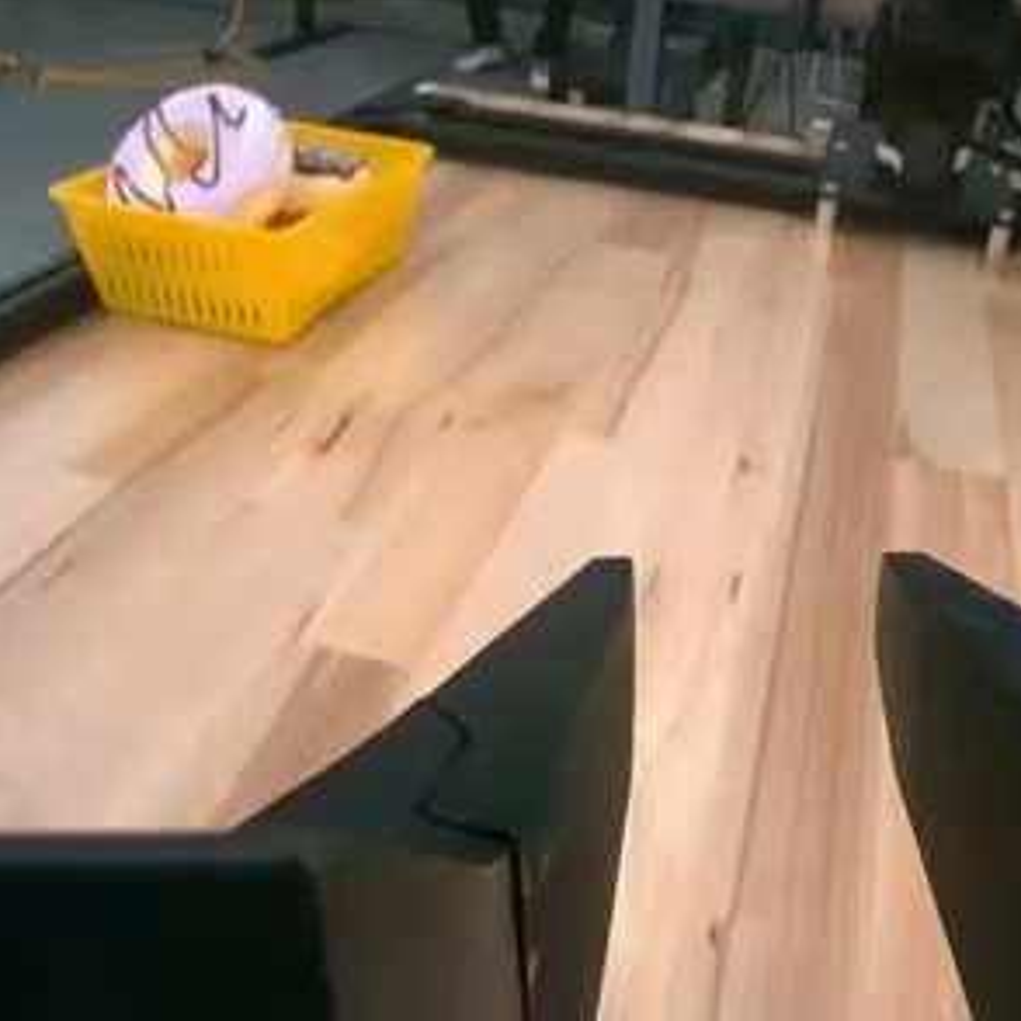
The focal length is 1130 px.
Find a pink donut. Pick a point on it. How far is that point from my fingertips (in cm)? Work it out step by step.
Where the fingertips would meet: at (771, 604), depth ≈ 11.0 cm
Pink donut: at (199, 154), depth ≈ 48.4 cm
Forward = object depth - fingertip depth = 48.4 - 11.0 = 37.4 cm
Right of the fingertips ≈ -21.2 cm
Down from the fingertips ≈ -12.8 cm
Total distance = √(forward² + right² + down²) = √(37.4² + (-21.2)² + (-12.8)²) = 44.9 cm
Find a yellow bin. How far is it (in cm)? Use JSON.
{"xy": [230, 279], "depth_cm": 47.8}
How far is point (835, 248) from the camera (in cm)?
68.7
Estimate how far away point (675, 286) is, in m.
0.603
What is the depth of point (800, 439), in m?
0.469
